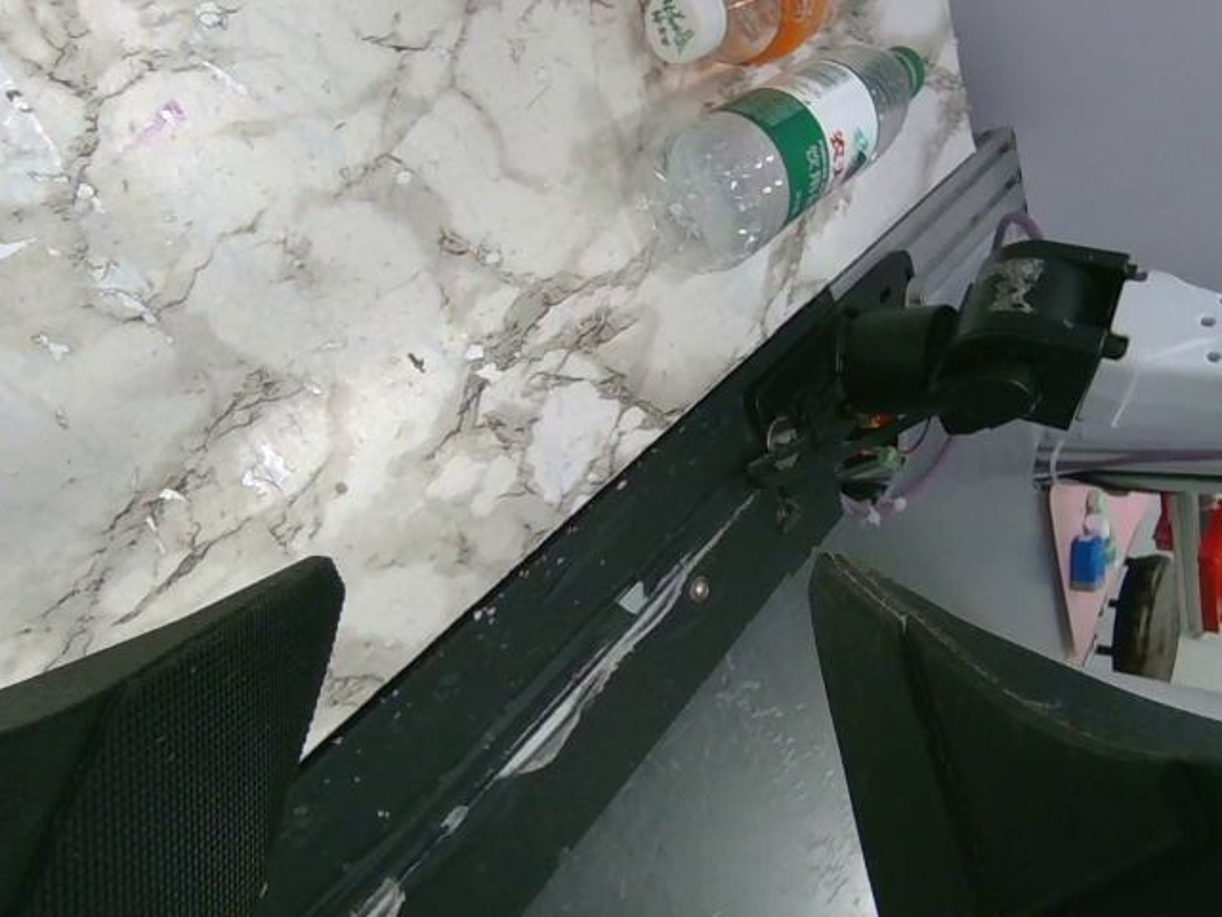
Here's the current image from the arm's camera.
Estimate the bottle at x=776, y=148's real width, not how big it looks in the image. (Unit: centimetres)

around 5.5 centimetres

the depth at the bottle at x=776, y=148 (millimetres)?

around 346 millimetres

